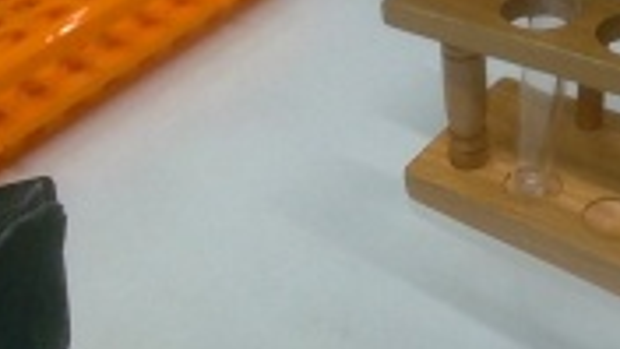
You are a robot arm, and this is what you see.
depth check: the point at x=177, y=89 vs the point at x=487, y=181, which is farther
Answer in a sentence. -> Comparing the point at x=487, y=181 and the point at x=177, y=89, the more distant object is the point at x=177, y=89.
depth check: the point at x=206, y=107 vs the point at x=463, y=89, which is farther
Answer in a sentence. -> Comparing the point at x=463, y=89 and the point at x=206, y=107, the more distant object is the point at x=206, y=107.
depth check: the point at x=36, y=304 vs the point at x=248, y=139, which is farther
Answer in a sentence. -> Comparing the point at x=248, y=139 and the point at x=36, y=304, the more distant object is the point at x=248, y=139.
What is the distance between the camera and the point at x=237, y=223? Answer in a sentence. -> In this image, the depth of the point at x=237, y=223 is roughly 0.297 m.
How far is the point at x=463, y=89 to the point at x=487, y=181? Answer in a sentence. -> From the point at x=463, y=89 to the point at x=487, y=181 it is 0.037 m.
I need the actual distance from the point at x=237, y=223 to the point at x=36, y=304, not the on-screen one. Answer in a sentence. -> The point at x=237, y=223 and the point at x=36, y=304 are 0.216 m apart.
